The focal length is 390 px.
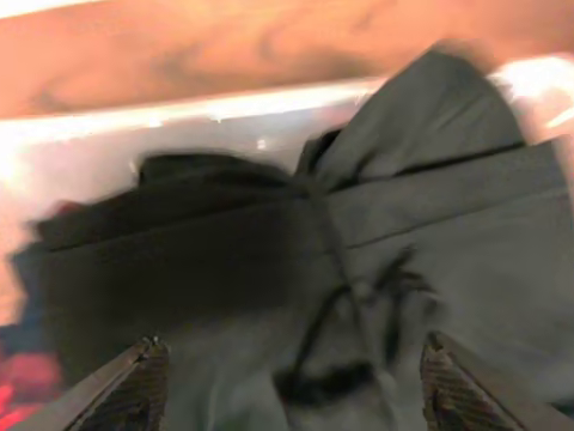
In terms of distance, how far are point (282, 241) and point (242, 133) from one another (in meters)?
0.098

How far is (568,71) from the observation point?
9.13 inches

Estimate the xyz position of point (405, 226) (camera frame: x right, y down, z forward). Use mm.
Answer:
(57, 5, 186)

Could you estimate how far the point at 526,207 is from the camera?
0.662 ft

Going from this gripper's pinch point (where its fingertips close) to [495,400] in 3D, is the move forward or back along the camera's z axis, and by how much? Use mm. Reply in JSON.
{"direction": "back", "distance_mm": 33}

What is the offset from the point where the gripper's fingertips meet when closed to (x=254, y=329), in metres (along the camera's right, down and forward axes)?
(-0.012, 0.014, 0.066)

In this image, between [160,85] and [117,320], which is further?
[160,85]

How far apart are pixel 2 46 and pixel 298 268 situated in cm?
31.9

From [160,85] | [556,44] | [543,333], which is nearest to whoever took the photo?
[543,333]

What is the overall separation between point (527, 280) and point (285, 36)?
0.922ft

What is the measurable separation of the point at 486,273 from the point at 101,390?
17.9 centimetres

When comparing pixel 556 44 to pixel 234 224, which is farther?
pixel 556 44

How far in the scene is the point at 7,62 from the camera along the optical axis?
1.016 feet

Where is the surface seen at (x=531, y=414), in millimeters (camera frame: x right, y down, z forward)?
(37, 30, 58)

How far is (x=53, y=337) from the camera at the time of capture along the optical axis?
156 millimetres

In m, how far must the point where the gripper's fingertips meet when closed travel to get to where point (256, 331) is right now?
0.068

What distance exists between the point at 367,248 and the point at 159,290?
94mm

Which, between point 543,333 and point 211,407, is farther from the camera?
point 543,333

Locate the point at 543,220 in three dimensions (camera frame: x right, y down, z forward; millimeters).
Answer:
(135, 3, 203)

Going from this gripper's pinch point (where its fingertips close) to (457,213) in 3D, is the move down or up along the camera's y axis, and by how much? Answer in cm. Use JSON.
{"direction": "up", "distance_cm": 3.5}

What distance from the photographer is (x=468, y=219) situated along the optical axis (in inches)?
7.60

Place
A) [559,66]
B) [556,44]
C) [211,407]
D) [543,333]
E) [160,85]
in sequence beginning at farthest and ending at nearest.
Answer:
[556,44] → [160,85] → [559,66] → [543,333] → [211,407]

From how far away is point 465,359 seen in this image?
76 millimetres

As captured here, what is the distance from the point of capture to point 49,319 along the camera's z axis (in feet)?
0.514

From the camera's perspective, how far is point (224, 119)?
0.738 ft

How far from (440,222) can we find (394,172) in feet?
0.108

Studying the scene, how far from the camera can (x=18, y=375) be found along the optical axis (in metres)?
0.164
